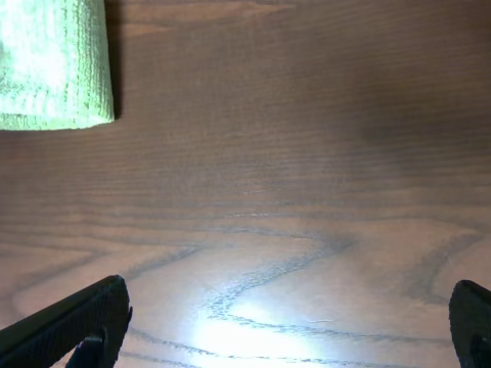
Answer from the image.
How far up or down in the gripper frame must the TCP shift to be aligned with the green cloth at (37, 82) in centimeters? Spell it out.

Up four centimetres.

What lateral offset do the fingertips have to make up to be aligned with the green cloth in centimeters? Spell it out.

Left nineteen centimetres.

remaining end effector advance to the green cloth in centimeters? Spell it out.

Nineteen centimetres.

